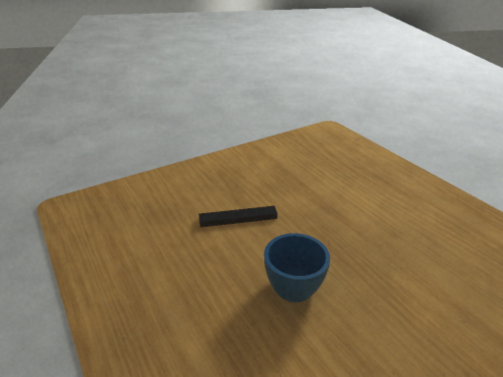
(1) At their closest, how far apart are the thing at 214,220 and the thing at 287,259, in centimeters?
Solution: 6.2 cm
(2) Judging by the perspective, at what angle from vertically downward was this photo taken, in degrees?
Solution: 56 deg
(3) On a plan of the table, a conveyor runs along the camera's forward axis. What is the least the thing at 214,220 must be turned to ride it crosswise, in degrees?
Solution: 10 deg
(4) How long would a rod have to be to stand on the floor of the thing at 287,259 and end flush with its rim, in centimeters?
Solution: 2.8 cm
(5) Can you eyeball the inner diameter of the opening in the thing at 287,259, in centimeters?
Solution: 4.1 cm
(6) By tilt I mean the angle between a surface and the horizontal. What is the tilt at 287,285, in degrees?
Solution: 83 deg
